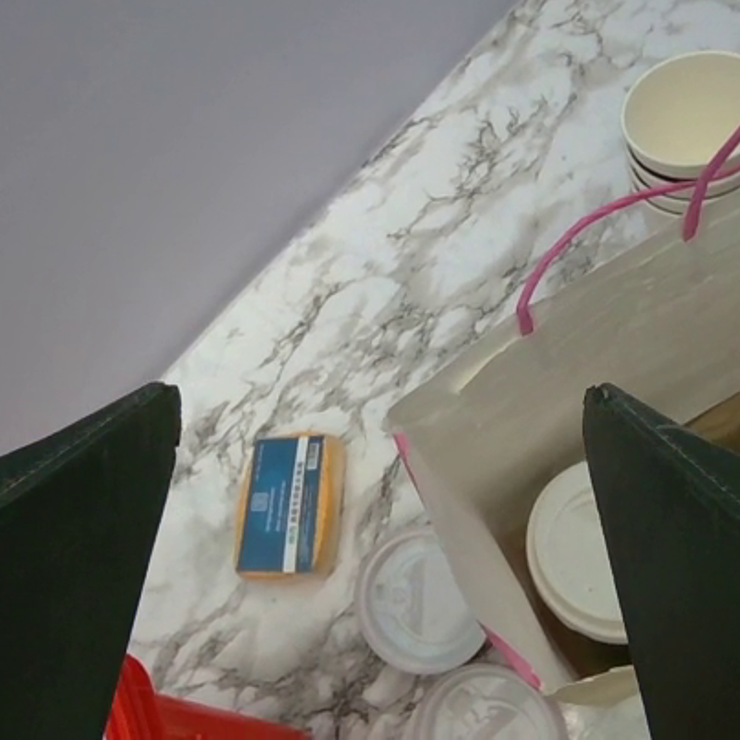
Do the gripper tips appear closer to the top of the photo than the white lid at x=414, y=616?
yes
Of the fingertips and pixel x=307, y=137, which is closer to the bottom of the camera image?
the fingertips
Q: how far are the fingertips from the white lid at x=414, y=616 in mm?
roughly 380 mm
